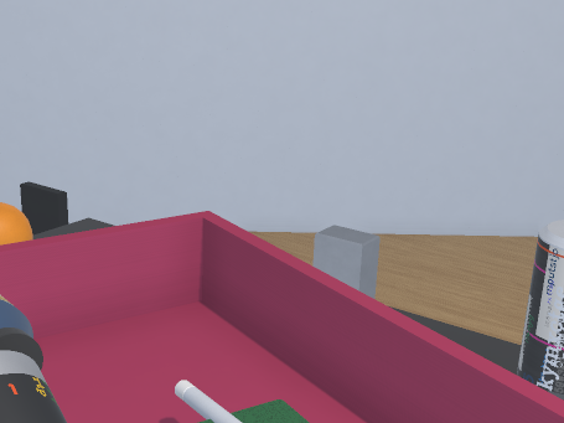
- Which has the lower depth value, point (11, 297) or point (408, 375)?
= point (408, 375)
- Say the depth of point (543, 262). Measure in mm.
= 458
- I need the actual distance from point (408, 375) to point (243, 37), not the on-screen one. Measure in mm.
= 2564
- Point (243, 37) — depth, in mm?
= 2926
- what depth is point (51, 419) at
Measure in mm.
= 356
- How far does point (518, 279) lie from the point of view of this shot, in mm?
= 2786
